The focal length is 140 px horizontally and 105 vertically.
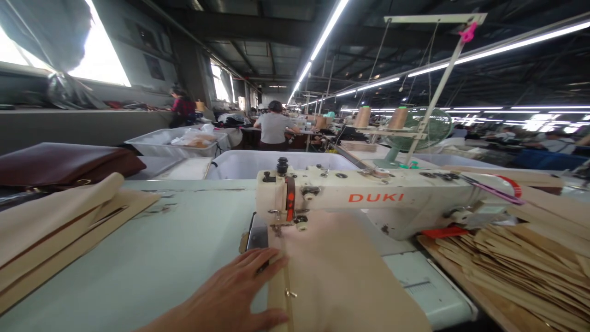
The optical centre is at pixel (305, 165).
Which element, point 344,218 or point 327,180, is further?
point 344,218

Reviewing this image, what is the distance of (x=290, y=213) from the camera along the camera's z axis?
0.645ft

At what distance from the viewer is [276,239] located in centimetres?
32.4

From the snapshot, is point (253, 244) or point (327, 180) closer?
point (327, 180)

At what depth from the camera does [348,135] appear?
4.980ft

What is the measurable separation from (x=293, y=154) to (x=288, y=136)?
1.048 m

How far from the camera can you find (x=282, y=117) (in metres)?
1.763

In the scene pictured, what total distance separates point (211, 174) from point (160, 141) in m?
1.260

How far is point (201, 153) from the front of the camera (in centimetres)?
129.7

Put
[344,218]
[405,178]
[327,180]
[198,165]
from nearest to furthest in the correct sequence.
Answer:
[327,180], [405,178], [344,218], [198,165]

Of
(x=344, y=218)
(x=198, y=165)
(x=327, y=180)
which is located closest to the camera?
(x=327, y=180)

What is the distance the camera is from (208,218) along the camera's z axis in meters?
0.365

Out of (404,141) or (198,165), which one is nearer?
(198,165)

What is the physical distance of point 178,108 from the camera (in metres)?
3.086

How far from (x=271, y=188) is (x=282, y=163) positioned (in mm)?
58

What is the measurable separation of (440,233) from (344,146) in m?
1.196

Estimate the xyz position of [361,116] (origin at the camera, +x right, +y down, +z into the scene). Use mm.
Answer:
(233, -268, 589)

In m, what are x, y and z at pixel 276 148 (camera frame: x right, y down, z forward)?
(-0.405, -0.307, 1.970)

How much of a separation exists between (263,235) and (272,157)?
1.014 m

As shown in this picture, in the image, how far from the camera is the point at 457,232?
329 mm

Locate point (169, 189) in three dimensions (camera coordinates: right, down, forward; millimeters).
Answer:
(-455, 111, 477)

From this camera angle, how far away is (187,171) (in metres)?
0.671

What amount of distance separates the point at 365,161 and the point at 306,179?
974 millimetres
